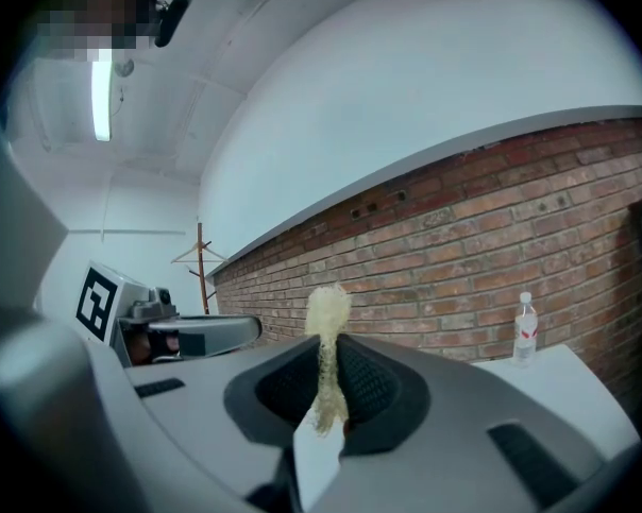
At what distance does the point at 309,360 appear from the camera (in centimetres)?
8.6

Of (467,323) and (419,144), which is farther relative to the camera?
(467,323)

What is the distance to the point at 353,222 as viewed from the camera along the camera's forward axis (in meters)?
0.648

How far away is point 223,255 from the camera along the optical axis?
129.6cm

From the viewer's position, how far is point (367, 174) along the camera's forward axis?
1.483ft

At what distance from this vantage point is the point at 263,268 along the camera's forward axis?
3.685 ft

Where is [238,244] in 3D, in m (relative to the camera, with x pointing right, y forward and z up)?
(-0.582, 1.071, 0.082)

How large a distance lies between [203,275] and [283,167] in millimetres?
962

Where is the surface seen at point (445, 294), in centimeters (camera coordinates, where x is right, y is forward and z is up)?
(40.0, 42.7, -12.5)

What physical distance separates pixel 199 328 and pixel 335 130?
27.52 inches

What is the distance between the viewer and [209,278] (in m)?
2.098

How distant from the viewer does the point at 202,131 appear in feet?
4.962

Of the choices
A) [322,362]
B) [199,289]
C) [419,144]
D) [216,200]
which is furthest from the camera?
[199,289]

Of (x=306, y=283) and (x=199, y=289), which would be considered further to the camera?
(x=199, y=289)

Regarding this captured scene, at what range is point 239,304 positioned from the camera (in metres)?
1.454

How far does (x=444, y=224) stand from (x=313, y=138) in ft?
2.012

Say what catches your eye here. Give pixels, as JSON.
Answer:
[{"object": "scrubber", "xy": [326, 315]}, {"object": "bottle", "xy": [526, 329]}]

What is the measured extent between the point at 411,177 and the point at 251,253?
3.905 feet
